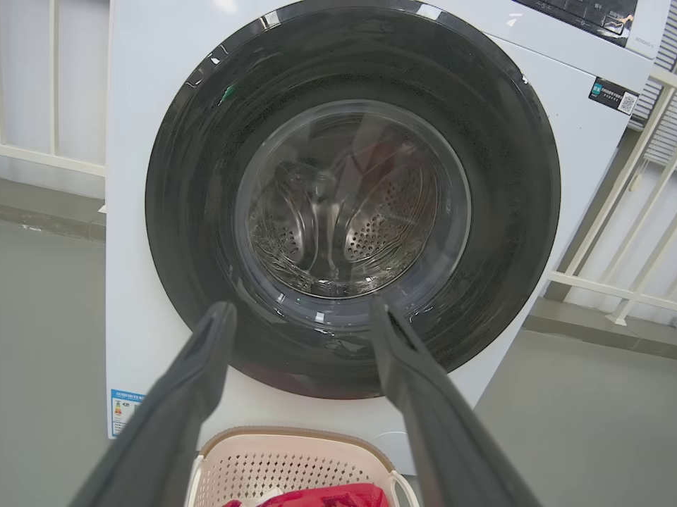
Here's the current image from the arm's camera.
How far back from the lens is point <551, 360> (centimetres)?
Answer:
approximately 115.6 cm
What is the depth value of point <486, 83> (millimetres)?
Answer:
approximately 341 mm
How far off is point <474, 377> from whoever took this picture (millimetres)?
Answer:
approximately 533 mm
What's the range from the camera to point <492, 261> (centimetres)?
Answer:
approximately 42.4 cm
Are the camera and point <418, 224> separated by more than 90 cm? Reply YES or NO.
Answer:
NO
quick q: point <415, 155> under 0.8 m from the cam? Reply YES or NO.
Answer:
YES
